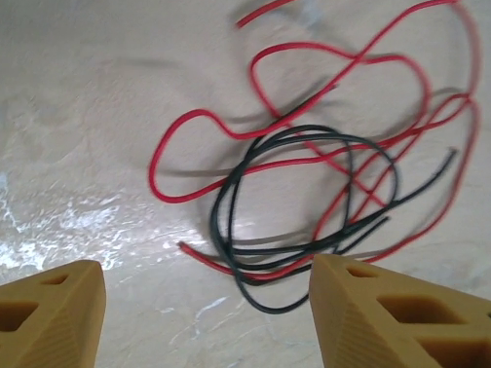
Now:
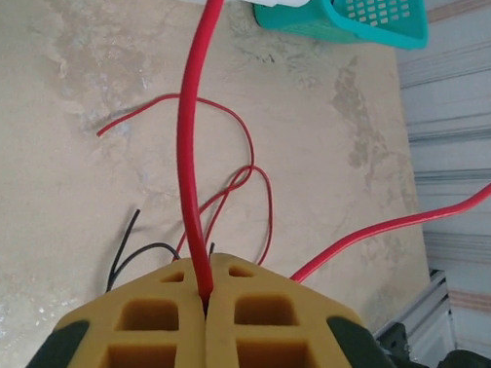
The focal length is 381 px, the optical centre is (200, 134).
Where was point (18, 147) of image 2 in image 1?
[164, 23]
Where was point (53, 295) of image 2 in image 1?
[182, 230]
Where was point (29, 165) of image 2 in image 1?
[176, 52]
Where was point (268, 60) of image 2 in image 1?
out of view
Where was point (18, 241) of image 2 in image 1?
[149, 156]
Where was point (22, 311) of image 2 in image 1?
[144, 242]
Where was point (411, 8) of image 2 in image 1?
out of view
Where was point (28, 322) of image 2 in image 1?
[149, 257]
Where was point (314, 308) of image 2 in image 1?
on the gripper
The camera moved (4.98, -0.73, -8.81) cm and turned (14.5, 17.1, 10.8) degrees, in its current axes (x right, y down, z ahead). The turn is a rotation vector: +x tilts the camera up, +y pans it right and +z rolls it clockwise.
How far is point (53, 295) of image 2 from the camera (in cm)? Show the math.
Same point in image 1: (182, 230)
Lens distortion: small
Corrected for the turn = (182, 230) rotated by (-14.5, -17.1, -10.8) degrees = (87, 365)
Disparity in y = 365 - 295 = 70 px
Pixels from centre = 365 - 134 = 231 px
Depth = (focal length * move down - pixels from centre * move ahead) / disparity = (381 * (-0.73) - 231 * (-8.81)) / 70 = (-278.13 - (-2035.11)) / 70 = 1756.98 / 70 = 25.1 cm
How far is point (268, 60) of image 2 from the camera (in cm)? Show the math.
Same point in image 1: out of view, so can't triangulate
Depth: about 44.0 cm
